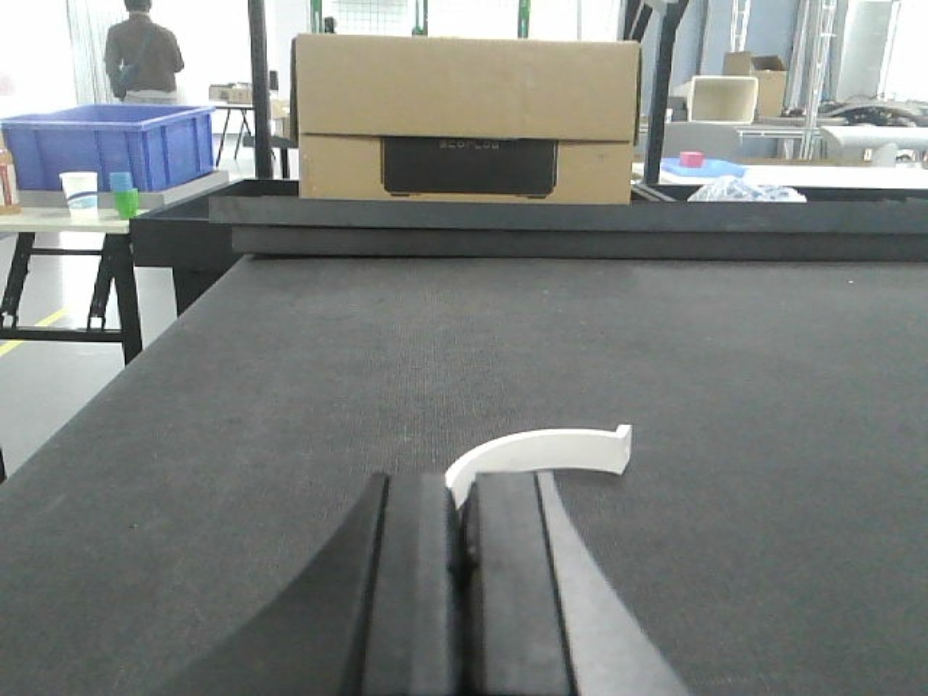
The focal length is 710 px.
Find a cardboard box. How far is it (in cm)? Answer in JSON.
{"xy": [427, 119], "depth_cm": 94.3}
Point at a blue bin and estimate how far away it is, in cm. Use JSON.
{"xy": [163, 144], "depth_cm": 151.9}
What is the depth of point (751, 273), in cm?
91.7
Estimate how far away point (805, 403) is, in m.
0.55
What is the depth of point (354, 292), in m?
0.82
